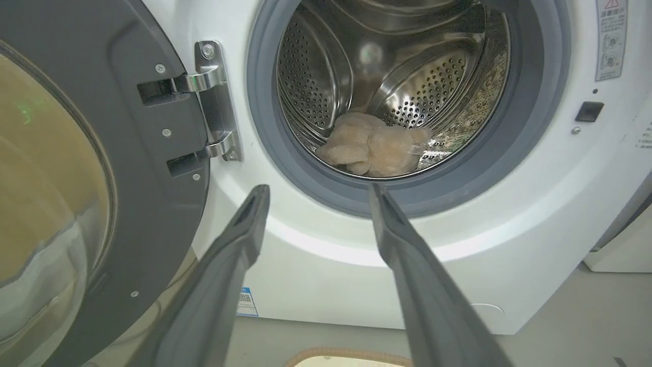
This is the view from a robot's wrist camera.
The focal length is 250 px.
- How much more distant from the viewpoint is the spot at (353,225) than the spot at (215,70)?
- 114 millimetres.
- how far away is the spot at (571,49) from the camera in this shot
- 228 millimetres.
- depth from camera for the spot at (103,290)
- 253 millimetres.
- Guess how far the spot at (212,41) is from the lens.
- 255 millimetres.
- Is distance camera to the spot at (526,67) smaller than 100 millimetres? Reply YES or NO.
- NO.
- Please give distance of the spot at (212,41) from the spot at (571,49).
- 356 millimetres.
